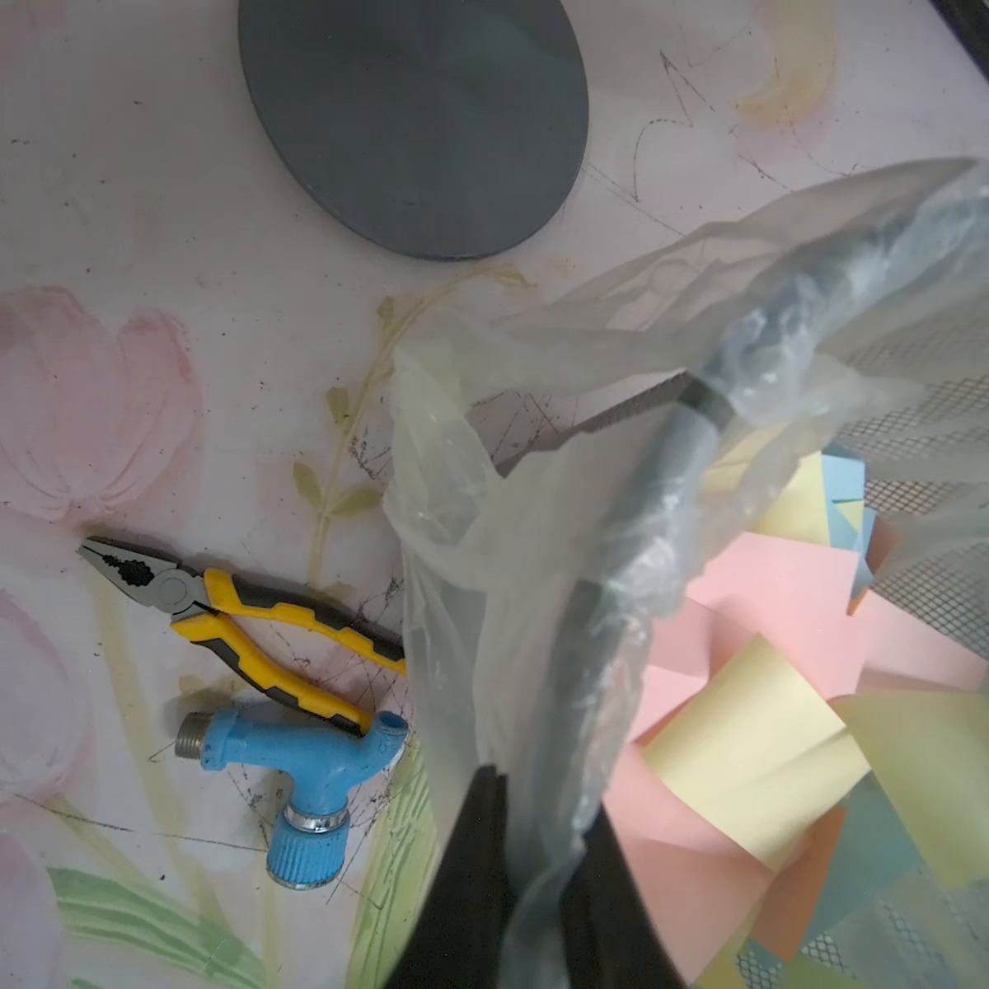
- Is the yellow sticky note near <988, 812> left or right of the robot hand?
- right
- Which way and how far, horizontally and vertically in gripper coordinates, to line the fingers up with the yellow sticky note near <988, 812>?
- 151 mm right; 86 mm down
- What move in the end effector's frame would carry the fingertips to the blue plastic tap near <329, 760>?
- 105 mm left; 163 mm down; 135 mm forward
